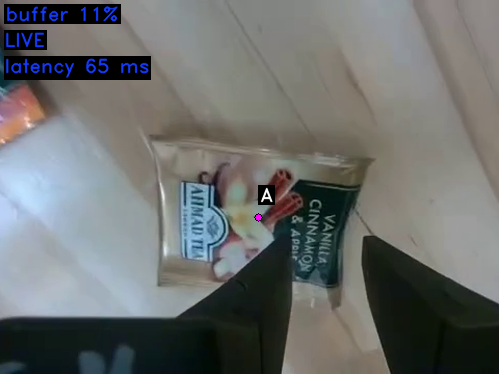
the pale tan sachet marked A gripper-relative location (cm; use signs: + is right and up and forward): (-2.4, 0.2, 1.7)
